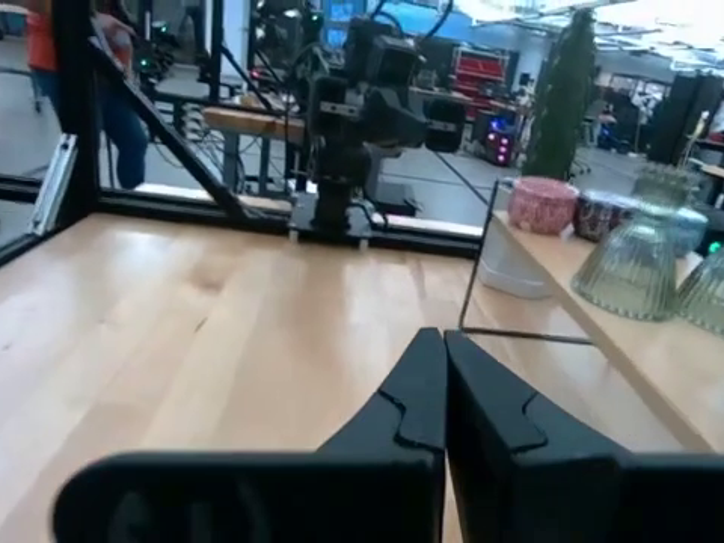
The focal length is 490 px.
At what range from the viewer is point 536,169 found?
65.0 centimetres

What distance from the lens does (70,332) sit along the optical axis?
1.508ft

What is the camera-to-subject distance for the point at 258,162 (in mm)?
2525

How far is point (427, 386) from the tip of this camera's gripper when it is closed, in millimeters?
34

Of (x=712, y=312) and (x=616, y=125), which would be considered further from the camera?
(x=616, y=125)

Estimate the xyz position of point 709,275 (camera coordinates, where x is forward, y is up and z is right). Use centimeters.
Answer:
(30.7, -0.2, 23.2)

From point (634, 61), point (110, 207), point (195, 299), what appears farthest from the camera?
point (634, 61)

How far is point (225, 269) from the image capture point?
628 millimetres

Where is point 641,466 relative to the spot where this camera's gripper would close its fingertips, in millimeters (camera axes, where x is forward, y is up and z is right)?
(-74, 4, 2)

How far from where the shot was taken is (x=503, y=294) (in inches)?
26.25

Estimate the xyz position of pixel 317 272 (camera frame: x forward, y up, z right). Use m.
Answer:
(0.656, -0.001, -0.058)

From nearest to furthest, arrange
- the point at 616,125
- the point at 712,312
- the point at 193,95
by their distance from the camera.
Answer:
the point at 712,312 < the point at 193,95 < the point at 616,125

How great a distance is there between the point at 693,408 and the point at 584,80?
0.51 m

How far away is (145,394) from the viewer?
1.295 feet

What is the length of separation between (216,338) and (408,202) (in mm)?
2000

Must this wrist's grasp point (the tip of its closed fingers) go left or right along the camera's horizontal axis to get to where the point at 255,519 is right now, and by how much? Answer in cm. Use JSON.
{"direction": "left", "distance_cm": 2.6}

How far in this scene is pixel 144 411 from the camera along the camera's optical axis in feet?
1.24

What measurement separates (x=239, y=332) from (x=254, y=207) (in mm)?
342

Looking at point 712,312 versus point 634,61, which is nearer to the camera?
point 712,312

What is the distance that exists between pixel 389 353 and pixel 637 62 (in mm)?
4922

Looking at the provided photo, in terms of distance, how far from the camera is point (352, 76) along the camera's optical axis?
1.963ft

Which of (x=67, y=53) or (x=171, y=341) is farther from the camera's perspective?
(x=67, y=53)

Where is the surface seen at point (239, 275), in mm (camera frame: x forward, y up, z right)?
(620, -5, -152)

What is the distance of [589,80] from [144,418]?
61.6cm

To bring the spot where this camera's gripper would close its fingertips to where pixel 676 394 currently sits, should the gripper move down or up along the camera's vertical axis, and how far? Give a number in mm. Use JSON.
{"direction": "down", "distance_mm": 41}

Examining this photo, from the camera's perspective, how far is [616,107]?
4.56 metres

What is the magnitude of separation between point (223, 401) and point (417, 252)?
1.485 feet
